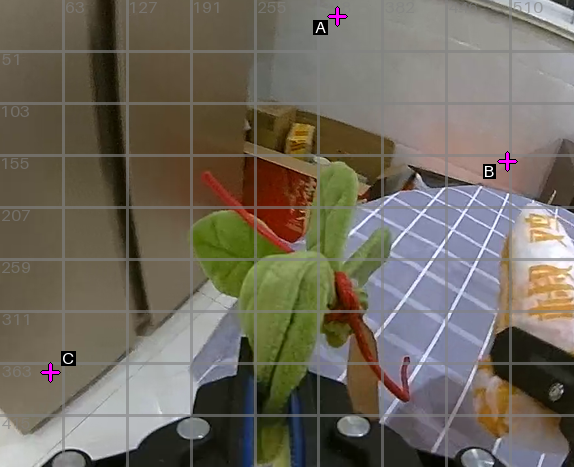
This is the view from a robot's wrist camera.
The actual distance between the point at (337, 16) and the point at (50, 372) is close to 129 cm.
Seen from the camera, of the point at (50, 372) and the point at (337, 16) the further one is the point at (337, 16).
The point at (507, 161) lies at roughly 111 cm from the camera.
